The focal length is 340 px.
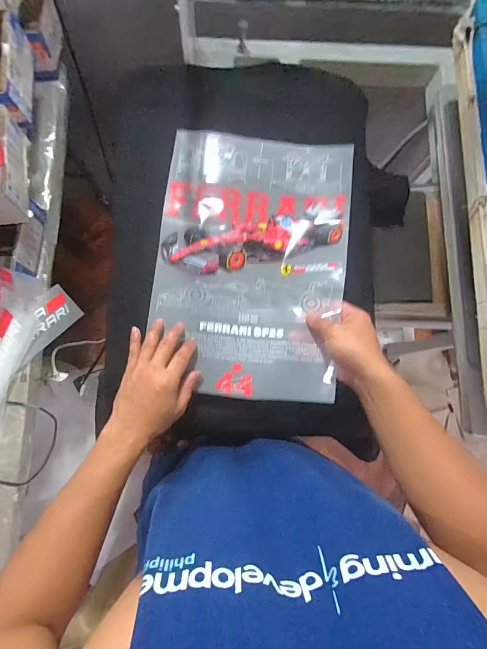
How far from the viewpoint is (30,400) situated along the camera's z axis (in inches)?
24.86

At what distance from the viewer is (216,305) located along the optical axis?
530 millimetres

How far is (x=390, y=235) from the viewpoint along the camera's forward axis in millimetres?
704

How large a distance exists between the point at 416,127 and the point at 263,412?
39.26 inches

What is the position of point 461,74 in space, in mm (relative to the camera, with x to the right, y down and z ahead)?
(319, -368, 535)

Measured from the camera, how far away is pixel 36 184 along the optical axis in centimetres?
67.8

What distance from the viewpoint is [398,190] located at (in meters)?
0.698

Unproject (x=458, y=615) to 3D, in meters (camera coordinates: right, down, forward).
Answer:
(0.119, 0.161, 0.189)

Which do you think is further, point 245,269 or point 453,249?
point 453,249

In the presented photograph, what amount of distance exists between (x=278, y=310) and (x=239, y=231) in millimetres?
142

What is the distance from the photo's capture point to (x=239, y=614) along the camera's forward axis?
0.648 feet

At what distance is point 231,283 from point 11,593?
1.452 feet

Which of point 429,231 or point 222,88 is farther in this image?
point 429,231

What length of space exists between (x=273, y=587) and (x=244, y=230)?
1.528ft

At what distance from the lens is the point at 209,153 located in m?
0.573

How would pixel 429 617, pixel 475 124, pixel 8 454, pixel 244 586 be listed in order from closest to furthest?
1. pixel 429 617
2. pixel 244 586
3. pixel 475 124
4. pixel 8 454

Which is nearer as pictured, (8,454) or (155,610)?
(155,610)

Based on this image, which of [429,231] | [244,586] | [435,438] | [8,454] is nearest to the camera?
[244,586]

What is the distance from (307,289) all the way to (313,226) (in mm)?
108

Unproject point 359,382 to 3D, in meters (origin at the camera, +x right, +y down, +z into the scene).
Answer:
(0.145, 0.074, 0.436)

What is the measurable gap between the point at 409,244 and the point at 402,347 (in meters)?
0.869

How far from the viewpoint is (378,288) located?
72.8cm

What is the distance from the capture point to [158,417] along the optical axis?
1.418 ft
